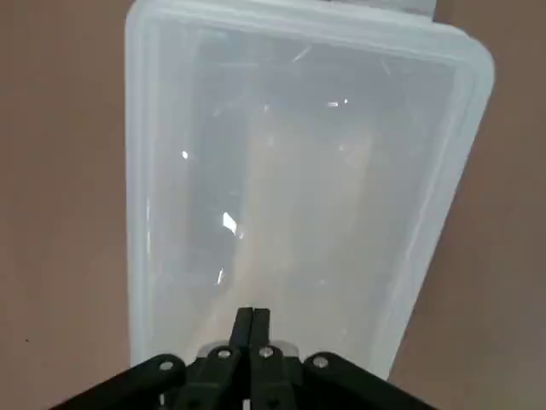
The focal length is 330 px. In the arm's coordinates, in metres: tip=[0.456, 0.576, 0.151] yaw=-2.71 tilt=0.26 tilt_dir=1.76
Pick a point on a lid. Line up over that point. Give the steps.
Lid: at (290, 171)
Where the gripper would land: (273, 218)
Error right in the image ≈ 0.014 m
Error up in the image ≈ 0.040 m
Image right, in the arm's axes = (cos(yaw), sin(yaw)) = (cos(-2.71), sin(-2.71)) = (-0.908, -0.418)
Image up, in the arm's axes = (-sin(yaw), cos(yaw)) = (0.418, -0.908)
Move = error right · image right + error up · image up = 0.014 · (-0.908, -0.418) + 0.040 · (0.418, -0.908) = (0.004, -0.042) m
Target = tip + move = (0.456, 0.576) + (0.004, -0.042) = (0.460, 0.534) m
Length of the move = √(0.004² + (-0.042)²) = 0.042 m
Already lined up (within 0.02 m)? 0.042 ≥ 0.02, so no
